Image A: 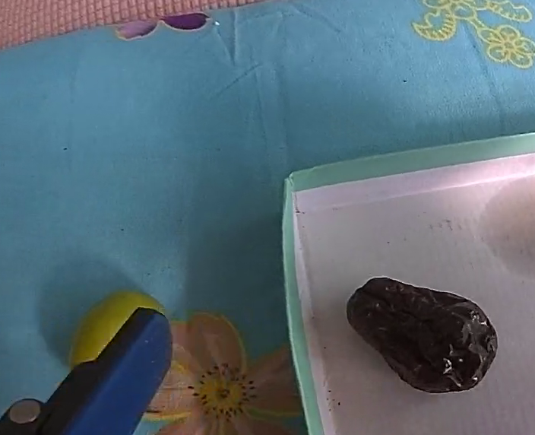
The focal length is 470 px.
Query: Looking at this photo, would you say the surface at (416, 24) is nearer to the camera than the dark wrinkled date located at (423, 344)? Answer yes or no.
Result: No
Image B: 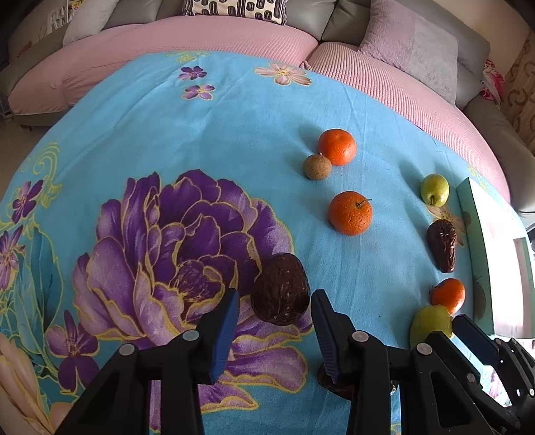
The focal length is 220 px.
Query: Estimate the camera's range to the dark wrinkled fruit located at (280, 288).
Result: ~0.115 m
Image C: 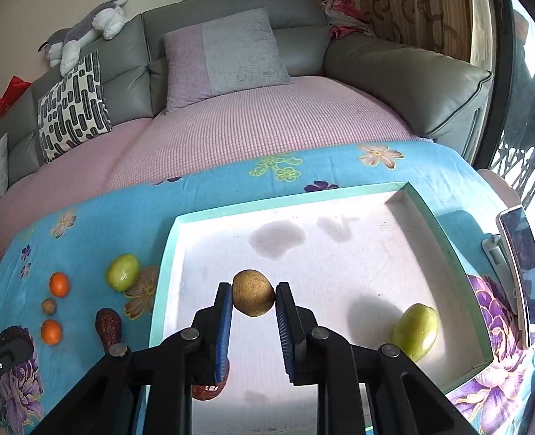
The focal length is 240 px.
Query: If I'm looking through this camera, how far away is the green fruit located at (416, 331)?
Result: ~0.134 m
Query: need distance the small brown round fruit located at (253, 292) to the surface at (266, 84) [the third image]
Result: ~0.688 m
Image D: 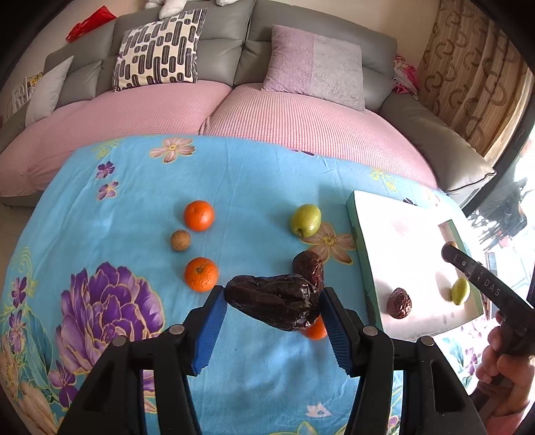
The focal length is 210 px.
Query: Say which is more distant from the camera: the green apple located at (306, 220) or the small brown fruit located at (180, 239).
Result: The green apple
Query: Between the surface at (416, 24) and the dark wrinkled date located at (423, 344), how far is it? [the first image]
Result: ~0.189 m
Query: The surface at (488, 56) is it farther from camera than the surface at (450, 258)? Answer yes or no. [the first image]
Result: Yes
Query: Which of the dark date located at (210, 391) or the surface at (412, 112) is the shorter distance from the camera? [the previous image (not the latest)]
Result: The dark date located at (210, 391)
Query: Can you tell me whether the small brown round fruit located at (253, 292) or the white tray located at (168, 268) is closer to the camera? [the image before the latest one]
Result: The small brown round fruit
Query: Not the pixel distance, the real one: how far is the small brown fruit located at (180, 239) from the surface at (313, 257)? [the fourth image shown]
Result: ~0.151 m
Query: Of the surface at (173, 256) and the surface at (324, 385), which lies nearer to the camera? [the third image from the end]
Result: The surface at (324, 385)
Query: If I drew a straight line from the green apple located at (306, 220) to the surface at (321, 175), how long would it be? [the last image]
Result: ~0.142 m
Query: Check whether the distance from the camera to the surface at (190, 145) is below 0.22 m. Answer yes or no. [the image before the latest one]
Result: No
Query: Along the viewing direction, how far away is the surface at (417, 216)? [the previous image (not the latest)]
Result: ~0.242 m
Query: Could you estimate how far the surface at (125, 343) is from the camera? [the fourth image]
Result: ~0.059 m
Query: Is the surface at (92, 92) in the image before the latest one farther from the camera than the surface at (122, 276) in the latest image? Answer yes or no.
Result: Yes
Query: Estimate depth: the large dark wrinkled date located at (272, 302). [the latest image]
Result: ~0.102 m
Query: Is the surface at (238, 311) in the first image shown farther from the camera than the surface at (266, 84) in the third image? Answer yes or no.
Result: No
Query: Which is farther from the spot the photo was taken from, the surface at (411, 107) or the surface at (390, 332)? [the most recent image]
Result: The surface at (411, 107)
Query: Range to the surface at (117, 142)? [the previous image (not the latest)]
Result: ~0.642 m
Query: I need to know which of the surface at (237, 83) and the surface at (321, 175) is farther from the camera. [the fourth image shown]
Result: The surface at (237, 83)
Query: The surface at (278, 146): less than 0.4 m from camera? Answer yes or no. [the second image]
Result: Yes
